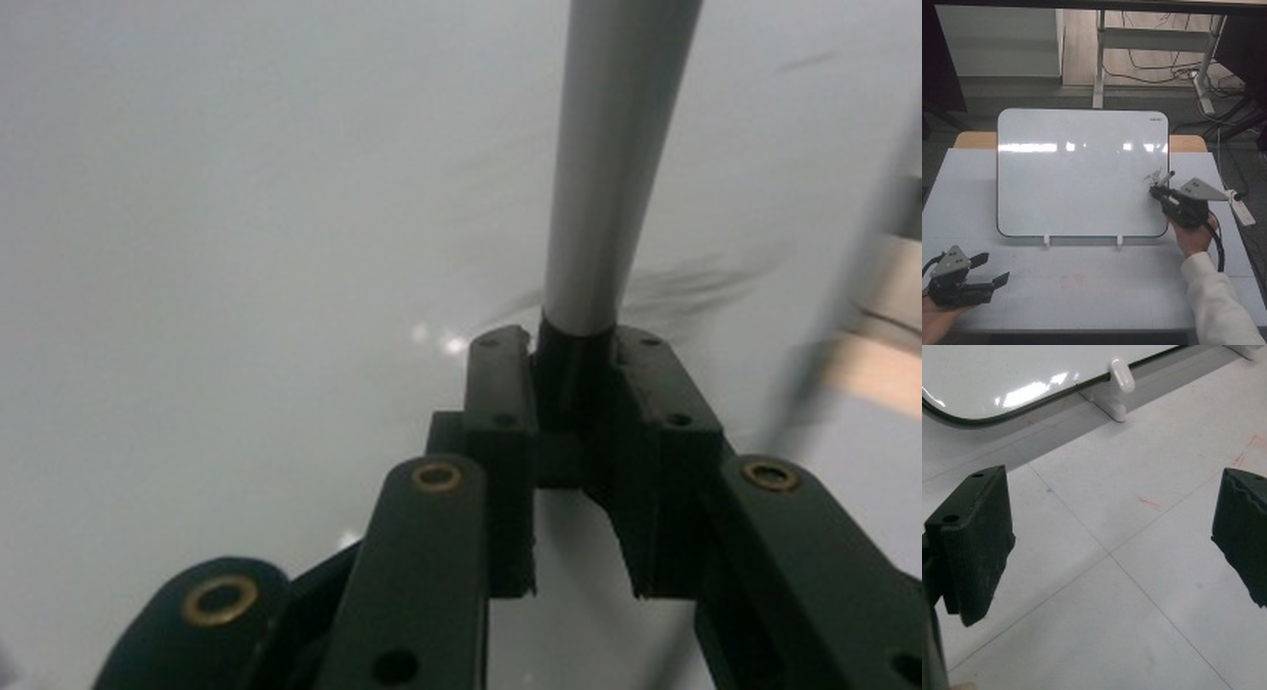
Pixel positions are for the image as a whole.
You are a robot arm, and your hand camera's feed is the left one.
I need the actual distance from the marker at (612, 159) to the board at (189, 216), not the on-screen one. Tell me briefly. Estimated: 6.1 inches.
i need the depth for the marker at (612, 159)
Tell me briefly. Around 2.5 inches.
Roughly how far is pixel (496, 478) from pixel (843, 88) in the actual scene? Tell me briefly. Somewhere around 4.3 inches.
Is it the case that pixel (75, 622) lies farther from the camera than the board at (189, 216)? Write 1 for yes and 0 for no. 0
